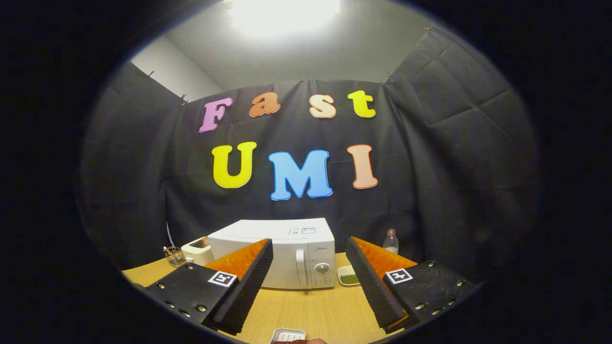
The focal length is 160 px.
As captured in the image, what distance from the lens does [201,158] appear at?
857 mm

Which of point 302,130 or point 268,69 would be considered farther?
point 268,69

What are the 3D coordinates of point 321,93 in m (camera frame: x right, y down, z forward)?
(0.076, -0.715, 0.991)

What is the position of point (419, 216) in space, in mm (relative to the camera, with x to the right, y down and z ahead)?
(606, 245, 696)

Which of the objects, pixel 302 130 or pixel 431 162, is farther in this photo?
pixel 302 130

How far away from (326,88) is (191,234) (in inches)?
60.77

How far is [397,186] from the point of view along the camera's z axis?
805 mm

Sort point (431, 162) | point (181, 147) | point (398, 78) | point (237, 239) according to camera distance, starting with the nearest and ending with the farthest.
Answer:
point (237, 239), point (431, 162), point (398, 78), point (181, 147)

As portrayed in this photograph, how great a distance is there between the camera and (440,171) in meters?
0.562

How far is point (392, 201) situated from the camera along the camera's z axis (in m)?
0.805

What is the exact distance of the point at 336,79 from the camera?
1037 mm

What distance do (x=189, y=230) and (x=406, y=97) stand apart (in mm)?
1744

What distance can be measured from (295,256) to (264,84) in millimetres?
1325

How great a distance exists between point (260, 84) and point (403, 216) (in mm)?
1483

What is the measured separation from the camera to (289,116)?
936 millimetres

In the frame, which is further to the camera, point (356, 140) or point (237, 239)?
point (356, 140)

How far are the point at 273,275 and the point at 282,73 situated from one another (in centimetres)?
282.0

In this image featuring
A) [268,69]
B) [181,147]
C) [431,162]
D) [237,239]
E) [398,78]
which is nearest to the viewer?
[237,239]

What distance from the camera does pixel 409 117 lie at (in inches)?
30.11

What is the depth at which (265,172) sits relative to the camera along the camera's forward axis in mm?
858

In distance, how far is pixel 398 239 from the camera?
73.9 cm

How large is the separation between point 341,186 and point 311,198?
18.4cm

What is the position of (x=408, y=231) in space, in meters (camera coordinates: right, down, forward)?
(0.554, 0.350, 0.719)
